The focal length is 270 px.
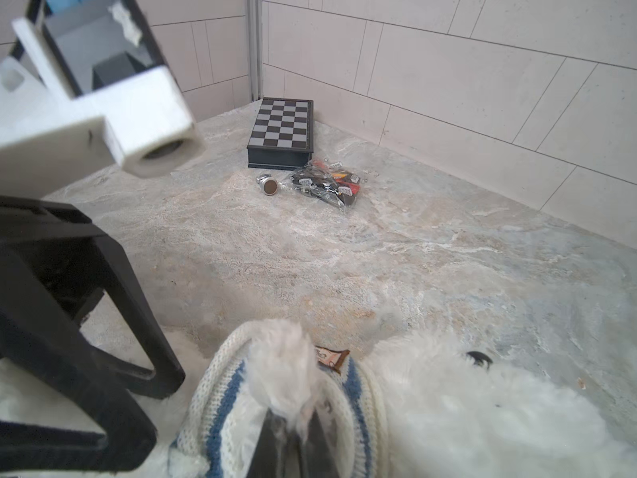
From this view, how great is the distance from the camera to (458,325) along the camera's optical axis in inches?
13.26

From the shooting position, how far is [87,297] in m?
0.112

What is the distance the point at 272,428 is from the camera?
70 mm

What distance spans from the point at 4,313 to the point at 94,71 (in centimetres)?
7.0

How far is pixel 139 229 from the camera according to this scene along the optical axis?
0.372 metres

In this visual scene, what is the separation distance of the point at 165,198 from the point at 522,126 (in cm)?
61.7

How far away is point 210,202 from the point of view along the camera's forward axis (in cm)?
43.5

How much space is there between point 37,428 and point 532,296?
48.2 cm

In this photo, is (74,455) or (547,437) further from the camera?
(547,437)

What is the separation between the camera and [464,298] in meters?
0.367

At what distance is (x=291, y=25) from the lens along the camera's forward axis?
66.9cm

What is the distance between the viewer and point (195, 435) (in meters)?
0.101

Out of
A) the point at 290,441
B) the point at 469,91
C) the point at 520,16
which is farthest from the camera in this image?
the point at 469,91

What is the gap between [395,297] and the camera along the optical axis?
35.2 cm

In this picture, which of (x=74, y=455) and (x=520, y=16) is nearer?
(x=74, y=455)

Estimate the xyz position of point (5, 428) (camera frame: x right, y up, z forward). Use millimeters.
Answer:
(-98, -55, 68)

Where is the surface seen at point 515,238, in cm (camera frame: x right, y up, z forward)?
(30.3, -0.2, 46.8)

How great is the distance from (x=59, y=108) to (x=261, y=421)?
114 millimetres

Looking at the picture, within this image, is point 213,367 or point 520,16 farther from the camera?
point 520,16

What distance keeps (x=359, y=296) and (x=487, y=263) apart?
0.205m

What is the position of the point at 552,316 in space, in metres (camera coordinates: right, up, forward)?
(0.286, -0.091, 0.369)

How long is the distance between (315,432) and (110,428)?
6.8 centimetres

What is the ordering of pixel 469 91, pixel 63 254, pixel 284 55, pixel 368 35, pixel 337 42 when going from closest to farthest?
pixel 63 254 < pixel 469 91 < pixel 368 35 < pixel 337 42 < pixel 284 55
